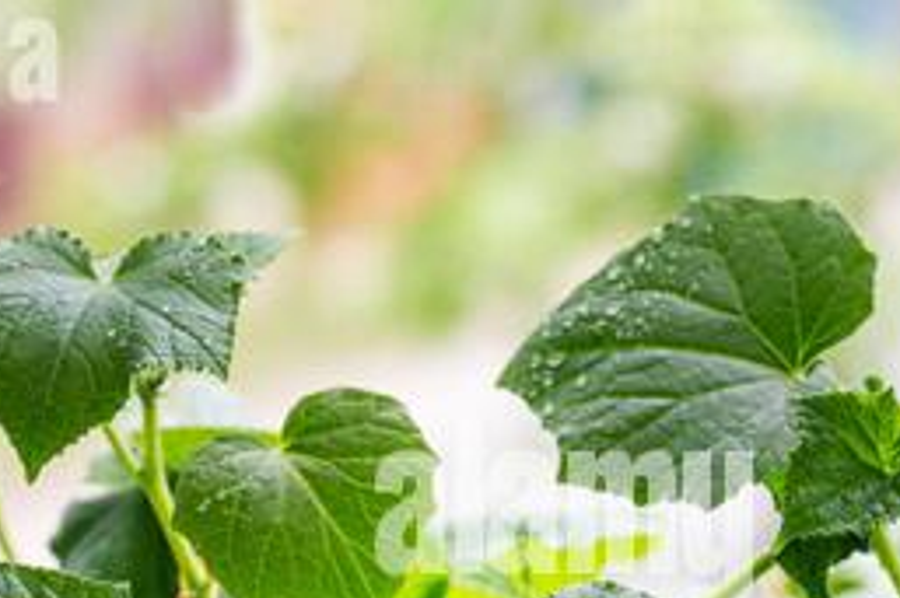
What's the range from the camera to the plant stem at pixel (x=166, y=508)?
1.242 m
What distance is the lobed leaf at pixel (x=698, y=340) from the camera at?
1.165 m
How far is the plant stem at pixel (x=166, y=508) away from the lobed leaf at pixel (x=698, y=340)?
0.182 m
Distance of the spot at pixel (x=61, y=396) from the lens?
1.125 m
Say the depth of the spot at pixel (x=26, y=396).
1.126 m
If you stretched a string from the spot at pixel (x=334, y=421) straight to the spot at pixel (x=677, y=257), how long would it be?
0.114 m
